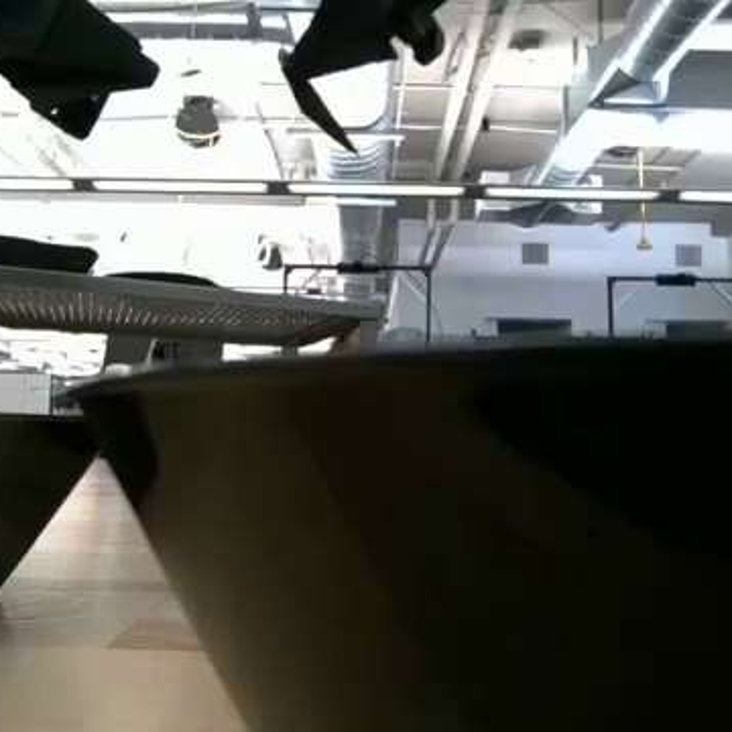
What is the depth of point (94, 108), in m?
0.39
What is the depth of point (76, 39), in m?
0.28
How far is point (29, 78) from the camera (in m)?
0.31
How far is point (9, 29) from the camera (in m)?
0.27
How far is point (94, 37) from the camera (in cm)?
27.6
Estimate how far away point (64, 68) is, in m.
0.31
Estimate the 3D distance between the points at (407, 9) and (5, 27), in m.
0.24
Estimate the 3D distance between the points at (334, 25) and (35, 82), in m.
0.21
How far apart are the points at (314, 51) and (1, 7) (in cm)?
22.3
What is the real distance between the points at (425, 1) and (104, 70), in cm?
22.1
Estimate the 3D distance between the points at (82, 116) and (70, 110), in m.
0.008
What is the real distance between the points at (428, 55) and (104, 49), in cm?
29.3
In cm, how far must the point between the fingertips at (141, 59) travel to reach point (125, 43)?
1.2
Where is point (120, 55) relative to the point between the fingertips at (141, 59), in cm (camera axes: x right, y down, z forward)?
-0.5, 0.4, -1.2
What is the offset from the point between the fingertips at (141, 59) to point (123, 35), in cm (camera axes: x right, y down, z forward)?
-0.4, -0.5, -1.2
